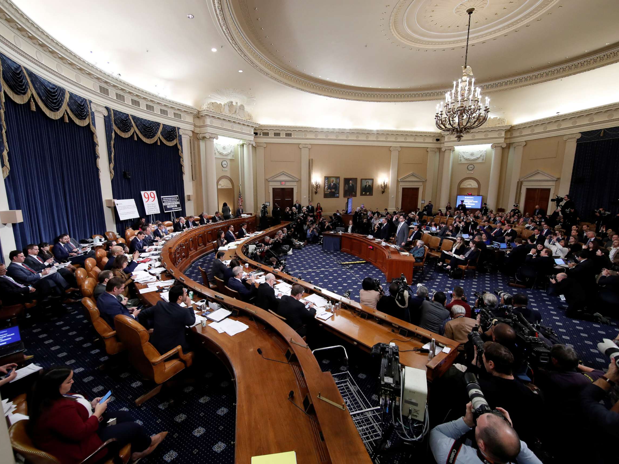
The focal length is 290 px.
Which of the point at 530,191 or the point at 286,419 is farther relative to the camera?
the point at 530,191

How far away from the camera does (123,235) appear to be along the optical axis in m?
9.32

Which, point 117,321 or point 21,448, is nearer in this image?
point 21,448

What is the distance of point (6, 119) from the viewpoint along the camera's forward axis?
5434mm

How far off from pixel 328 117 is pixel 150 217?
1045cm

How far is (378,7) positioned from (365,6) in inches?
13.9

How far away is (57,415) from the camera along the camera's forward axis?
179 centimetres

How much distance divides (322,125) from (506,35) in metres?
8.94

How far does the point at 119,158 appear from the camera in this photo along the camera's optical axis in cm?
908

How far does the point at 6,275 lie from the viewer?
448 centimetres

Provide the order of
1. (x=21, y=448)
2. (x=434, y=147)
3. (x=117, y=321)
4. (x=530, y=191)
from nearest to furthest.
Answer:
(x=21, y=448), (x=117, y=321), (x=530, y=191), (x=434, y=147)

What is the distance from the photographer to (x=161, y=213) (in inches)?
436

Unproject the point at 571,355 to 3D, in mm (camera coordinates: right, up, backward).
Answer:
(2133, -1012, -2441)

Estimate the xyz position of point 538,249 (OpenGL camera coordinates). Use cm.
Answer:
(537, -40, -700)

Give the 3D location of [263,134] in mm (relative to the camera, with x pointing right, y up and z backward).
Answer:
(-2483, 5173, -15084)

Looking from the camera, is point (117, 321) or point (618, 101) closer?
point (117, 321)

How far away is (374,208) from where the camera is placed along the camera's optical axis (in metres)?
17.5

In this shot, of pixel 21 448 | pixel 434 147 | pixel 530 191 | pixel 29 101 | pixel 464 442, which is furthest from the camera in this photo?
pixel 434 147

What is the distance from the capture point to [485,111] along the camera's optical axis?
739 cm

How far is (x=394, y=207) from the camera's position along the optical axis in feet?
57.7

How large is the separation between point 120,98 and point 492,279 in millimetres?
12300

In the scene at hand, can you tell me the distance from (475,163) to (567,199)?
537cm

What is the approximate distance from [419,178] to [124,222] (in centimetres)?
1558
